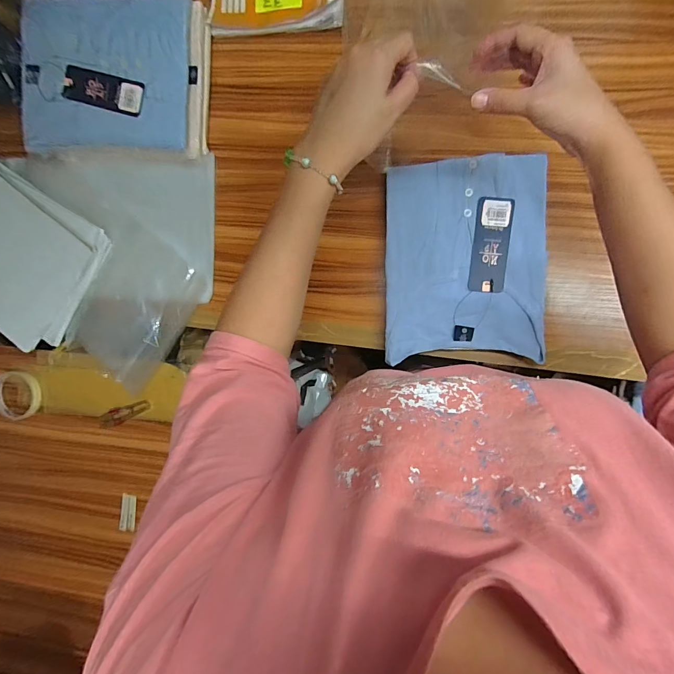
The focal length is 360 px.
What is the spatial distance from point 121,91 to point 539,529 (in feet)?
2.27

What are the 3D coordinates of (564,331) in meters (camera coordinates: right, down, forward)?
(0.326, -0.008, 0.490)

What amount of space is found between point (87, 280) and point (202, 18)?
0.43m

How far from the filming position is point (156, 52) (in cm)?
51.9

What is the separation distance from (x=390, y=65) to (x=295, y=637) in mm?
378

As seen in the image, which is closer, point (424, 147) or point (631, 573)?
point (631, 573)

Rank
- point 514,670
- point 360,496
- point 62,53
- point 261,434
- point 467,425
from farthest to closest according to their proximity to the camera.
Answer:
point 62,53, point 261,434, point 467,425, point 360,496, point 514,670

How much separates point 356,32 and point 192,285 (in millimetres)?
413

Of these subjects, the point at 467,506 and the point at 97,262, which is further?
the point at 97,262

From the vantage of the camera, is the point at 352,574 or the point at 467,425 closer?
the point at 352,574

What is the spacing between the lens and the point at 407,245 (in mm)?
488

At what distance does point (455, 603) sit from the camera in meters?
0.12

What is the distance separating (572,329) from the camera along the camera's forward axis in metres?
0.48

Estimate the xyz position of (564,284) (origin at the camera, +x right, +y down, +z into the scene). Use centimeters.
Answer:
(31.9, -7.3, 48.1)

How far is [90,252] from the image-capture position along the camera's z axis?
60.5 centimetres

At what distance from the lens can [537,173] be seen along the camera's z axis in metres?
0.45

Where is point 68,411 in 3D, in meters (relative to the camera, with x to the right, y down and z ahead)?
(-0.467, 0.133, 0.657)

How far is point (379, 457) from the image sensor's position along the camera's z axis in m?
0.21

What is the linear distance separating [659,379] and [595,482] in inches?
6.31

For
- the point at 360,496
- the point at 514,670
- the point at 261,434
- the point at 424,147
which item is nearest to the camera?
the point at 514,670

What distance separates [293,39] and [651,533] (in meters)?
0.69

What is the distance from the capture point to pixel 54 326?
629mm

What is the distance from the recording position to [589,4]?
472mm
